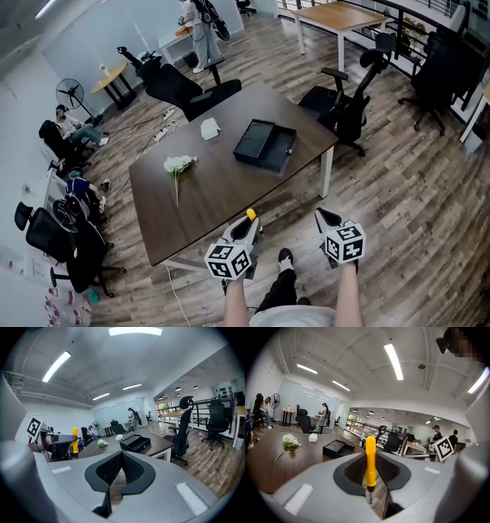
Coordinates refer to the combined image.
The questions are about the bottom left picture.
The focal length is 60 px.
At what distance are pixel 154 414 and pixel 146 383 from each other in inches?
108.09

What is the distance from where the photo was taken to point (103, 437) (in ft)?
14.012

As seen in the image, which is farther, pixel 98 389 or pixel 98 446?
pixel 98 389

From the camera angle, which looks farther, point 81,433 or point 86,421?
point 86,421

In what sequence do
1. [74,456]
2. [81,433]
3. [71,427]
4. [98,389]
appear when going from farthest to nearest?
[98,389] > [81,433] > [71,427] > [74,456]

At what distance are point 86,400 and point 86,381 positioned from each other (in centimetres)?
175.0

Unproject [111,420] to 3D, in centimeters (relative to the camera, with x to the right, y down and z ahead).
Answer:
(-87.7, -19.8, 455.0)

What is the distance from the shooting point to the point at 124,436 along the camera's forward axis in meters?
1.064

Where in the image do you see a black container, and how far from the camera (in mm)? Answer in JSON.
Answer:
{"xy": [134, 442], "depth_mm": 615}

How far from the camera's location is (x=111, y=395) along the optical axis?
14.704 feet

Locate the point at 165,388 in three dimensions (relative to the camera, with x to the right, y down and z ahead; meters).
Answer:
(2.443, -1.950, 2.562)

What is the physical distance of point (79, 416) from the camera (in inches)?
136.66

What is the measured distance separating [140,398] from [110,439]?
14.260ft

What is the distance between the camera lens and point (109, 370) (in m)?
2.369

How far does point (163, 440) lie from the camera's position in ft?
1.742

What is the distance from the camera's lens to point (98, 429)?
474.9cm

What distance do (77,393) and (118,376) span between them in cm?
280.8

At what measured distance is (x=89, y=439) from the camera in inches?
139.08
